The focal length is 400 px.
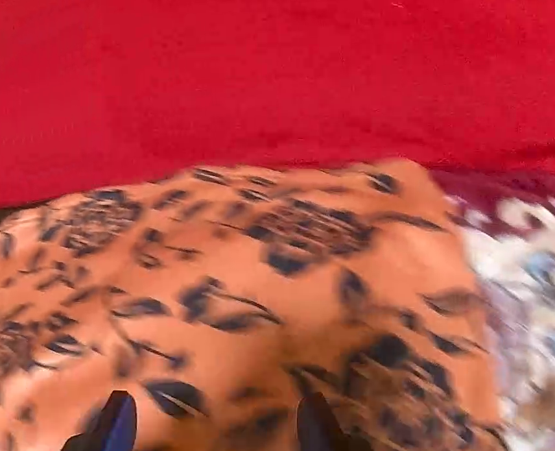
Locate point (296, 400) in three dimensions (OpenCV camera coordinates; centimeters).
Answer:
(0.9, 6.9, 14.9)

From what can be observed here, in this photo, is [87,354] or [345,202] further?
[345,202]

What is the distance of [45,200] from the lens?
0.402m

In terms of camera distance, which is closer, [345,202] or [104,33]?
[345,202]

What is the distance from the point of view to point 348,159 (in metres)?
0.369

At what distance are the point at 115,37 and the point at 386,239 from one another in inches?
13.88

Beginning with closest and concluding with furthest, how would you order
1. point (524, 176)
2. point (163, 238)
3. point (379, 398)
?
point (379, 398) < point (163, 238) < point (524, 176)

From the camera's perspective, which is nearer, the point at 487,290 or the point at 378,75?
the point at 487,290

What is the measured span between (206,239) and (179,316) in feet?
0.185

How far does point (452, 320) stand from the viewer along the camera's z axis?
17.2 centimetres

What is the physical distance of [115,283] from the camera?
0.227m

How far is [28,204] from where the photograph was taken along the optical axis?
40.6cm

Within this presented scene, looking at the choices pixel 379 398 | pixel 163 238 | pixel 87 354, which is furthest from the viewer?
pixel 163 238

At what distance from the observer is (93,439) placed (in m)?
0.079

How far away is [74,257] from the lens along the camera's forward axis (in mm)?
267

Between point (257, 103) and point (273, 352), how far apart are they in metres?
0.268

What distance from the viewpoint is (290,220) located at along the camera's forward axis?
9.38 inches

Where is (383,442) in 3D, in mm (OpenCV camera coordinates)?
(42, 77, 128)

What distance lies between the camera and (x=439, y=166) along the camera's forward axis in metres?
0.357

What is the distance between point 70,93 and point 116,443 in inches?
15.81

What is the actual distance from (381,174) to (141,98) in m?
0.248

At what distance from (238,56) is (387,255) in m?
0.265

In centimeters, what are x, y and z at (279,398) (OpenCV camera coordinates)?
(0.2, 6.9, 15.1)
